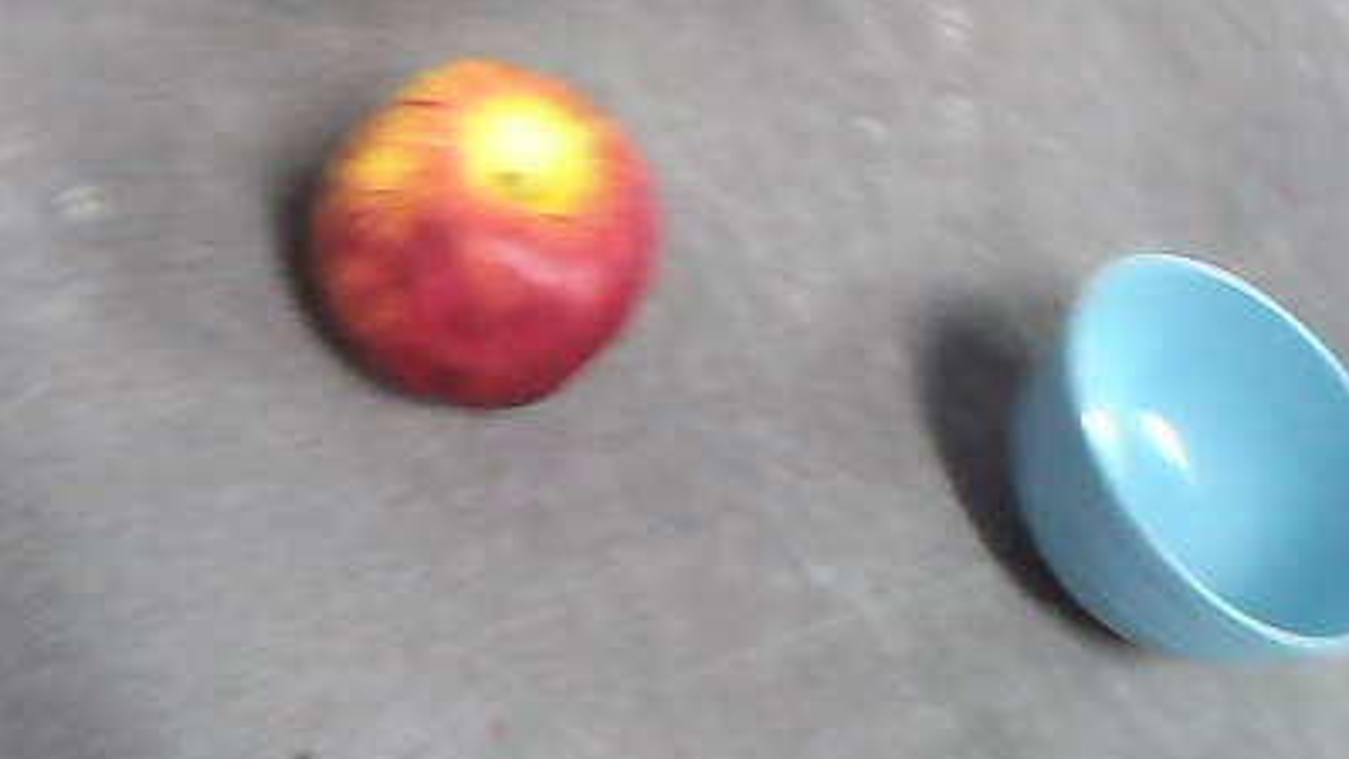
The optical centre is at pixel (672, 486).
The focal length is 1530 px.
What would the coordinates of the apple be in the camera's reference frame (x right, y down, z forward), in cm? [-3.9, -5.7, 32.1]
